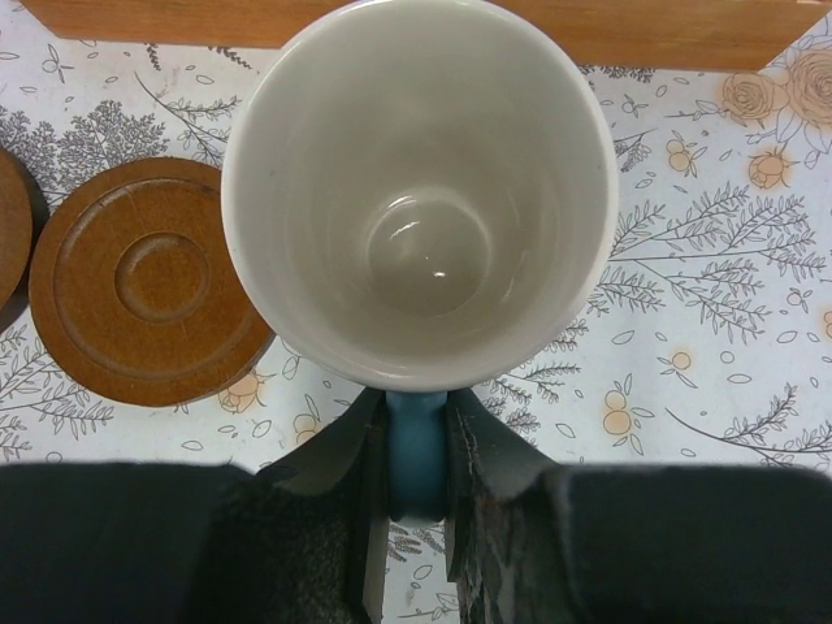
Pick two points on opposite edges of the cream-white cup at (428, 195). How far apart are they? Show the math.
Physical size ≈ 7.8 cm
Edge pixels: (222, 195), (616, 195)
Apparent size = 616 − 222 = 394 px
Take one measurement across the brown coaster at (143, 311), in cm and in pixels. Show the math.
Physical size ≈ 10.6 cm
Edge pixels: (103, 172), (175, 402)
Apparent size = √((175 − 103)² + (402 − 172)²) = 241 px
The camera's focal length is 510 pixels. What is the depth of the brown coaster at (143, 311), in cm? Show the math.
Depth = focal length × physical size ÷ apparent size = 510 × 10.6 ÷ 241 = 22.4 cm
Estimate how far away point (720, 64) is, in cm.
24.8
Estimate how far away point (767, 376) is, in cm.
23.6
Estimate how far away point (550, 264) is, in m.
0.122
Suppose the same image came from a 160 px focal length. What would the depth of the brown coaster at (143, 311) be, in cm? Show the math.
Depth = focal length × physical size ÷ apparent size = 160 × 10.6 ÷ 241 = 7.0 cm
